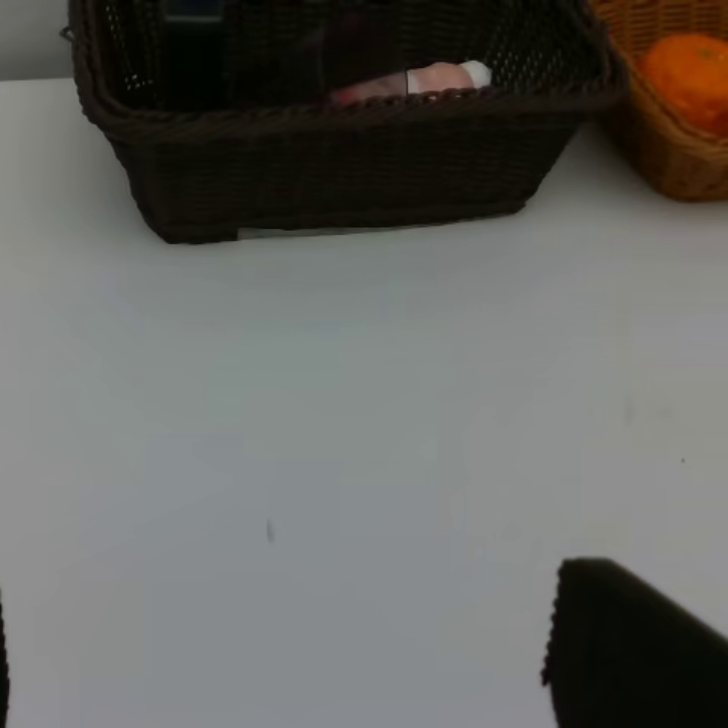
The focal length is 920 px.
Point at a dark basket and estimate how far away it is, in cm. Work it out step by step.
Position in the image: (335, 167)
Opposite edges: (90, 122), (581, 122)
Span in the image = 581 - 90 = 491 px
Physical span: about 25.9 cm
Depth = focal length * physical span / span in the image = 920 * 25.9 / 491 = 48.5 cm
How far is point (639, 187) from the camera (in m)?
0.596
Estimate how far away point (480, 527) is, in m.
0.431
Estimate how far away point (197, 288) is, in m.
0.526
